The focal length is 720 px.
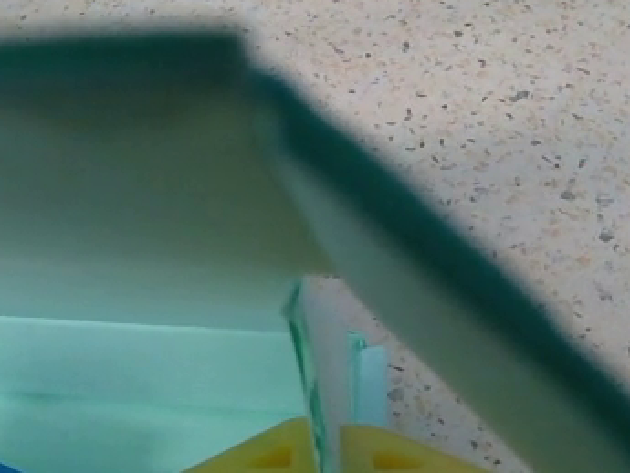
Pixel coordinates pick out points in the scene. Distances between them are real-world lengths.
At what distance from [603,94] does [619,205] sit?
0.047 m

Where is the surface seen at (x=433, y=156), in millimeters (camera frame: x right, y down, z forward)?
(38, -26, 228)

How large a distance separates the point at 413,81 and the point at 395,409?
0.393 ft

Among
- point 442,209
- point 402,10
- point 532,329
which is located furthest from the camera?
point 402,10

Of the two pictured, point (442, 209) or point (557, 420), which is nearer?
point (557, 420)

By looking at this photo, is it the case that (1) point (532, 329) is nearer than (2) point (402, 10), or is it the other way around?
(1) point (532, 329)

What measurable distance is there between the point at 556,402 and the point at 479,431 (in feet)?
0.069

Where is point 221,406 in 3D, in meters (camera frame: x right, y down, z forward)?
(-0.023, 0.042, 0.178)

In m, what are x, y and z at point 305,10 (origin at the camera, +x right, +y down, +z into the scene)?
(-0.004, -0.089, 0.278)

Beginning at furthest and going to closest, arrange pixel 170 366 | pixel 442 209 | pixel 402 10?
pixel 402 10 → pixel 442 209 → pixel 170 366

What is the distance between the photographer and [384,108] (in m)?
0.243

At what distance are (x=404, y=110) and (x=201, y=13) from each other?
0.098 meters

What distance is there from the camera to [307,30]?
0.887ft

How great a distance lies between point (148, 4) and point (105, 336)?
0.577 ft

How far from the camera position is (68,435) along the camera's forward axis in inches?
7.21

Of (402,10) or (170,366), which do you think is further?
(402,10)

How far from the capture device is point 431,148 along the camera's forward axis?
23.0cm

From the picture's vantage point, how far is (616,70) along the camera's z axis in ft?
0.798

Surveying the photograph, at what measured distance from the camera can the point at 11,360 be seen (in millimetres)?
175

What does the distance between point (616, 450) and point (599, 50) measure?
5.69 inches

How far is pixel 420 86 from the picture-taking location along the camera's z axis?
0.247m

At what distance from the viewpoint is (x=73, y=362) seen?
0.172 meters

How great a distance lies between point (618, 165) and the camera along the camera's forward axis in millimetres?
219
